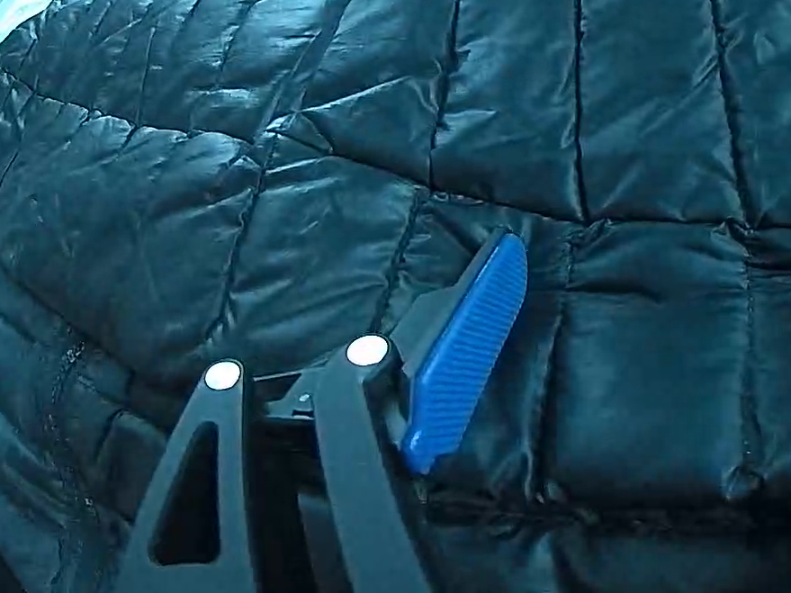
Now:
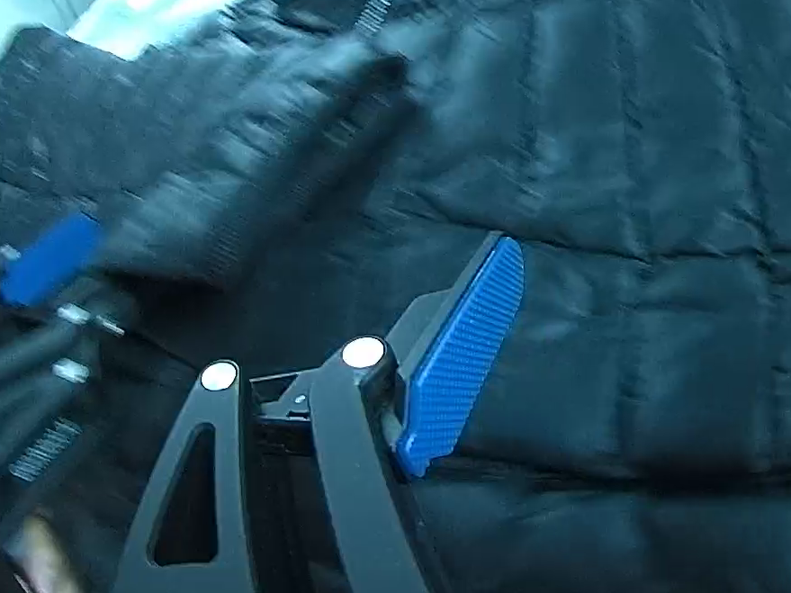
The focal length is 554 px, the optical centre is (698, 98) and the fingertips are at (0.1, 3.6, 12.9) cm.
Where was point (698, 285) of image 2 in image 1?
[653, 260]
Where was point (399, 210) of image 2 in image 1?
[285, 136]
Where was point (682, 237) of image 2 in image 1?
[635, 193]
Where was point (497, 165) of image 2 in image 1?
[414, 88]
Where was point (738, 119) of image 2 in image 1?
[715, 39]
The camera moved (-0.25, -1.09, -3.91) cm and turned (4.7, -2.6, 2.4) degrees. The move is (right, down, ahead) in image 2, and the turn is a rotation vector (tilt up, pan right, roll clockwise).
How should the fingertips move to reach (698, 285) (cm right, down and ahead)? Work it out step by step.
In image 1: (653, 260)
Lens distortion: too large to triangulate
Depth ≈ 13.5 cm
Right of the camera ≈ 0.0 cm
Down from the camera ≈ 4.8 cm
Offset = (right, down, depth) - fingertips = (0.0, 4.8, 13.5) - (0.1, 3.6, 12.9) = (-0.1, 1.2, 0.6) cm
Between the fingers? maybe
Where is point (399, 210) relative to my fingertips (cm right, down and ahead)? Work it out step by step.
In image 1: (285, 136)
Lens distortion: too large to triangulate
Depth ≈ 15.5 cm
Right of the camera ≈ -9.5 cm
Down from the camera ≈ 3.6 cm
Offset = (right, down, depth) - fingertips = (-9.5, 3.6, 15.5) - (0.1, 3.6, 12.9) = (-9.6, 0.0, 2.6) cm
Between the fingers? no
